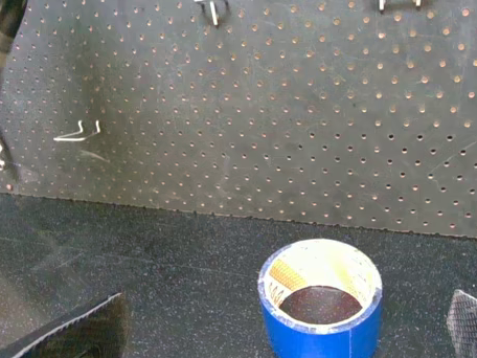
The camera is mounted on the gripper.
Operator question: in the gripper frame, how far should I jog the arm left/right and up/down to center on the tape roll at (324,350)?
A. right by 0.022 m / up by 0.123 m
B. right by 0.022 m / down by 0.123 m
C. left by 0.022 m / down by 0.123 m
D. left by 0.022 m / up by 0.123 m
B.
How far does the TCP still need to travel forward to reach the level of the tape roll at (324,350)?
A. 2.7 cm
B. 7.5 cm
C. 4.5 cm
B.
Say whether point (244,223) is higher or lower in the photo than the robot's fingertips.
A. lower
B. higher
B.
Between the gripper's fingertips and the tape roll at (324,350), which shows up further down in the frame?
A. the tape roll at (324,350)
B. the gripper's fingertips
A.
